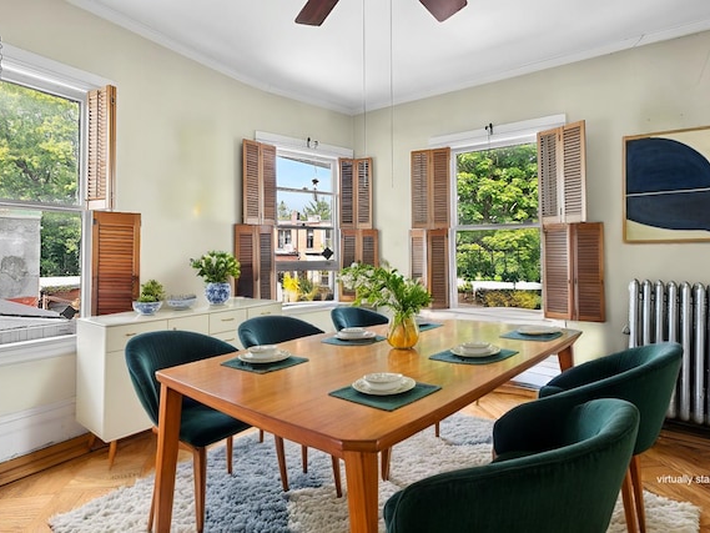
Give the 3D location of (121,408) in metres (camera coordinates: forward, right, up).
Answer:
(2.72, -1.44, -0.88)

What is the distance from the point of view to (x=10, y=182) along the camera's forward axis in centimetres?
272

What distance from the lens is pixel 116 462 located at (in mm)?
2710

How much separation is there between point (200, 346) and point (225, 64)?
9.00 feet

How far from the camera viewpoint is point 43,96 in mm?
2887

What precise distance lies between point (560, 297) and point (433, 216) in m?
1.41

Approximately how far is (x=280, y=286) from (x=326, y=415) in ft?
11.3

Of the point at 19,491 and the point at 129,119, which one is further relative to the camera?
the point at 129,119

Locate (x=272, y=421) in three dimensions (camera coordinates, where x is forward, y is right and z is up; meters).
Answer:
(1.27, -0.24, -0.44)

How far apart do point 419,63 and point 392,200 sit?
1457 mm

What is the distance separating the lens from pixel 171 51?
3.53 meters

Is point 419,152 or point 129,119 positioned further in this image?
point 419,152

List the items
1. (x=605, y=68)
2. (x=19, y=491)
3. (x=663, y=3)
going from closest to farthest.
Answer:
(x=19, y=491) < (x=663, y=3) < (x=605, y=68)

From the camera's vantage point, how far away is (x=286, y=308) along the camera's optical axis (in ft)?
14.8

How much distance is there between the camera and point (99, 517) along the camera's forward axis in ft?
6.87

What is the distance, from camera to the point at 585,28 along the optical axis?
3.44 metres

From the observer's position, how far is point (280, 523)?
2.07m

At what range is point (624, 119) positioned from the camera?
3.66 m

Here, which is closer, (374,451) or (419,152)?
(374,451)

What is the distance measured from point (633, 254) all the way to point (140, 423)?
383cm

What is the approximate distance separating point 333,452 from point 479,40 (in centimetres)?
349

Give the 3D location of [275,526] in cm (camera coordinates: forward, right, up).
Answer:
(205, -37, -119)

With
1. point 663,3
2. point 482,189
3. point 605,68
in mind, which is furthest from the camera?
point 482,189
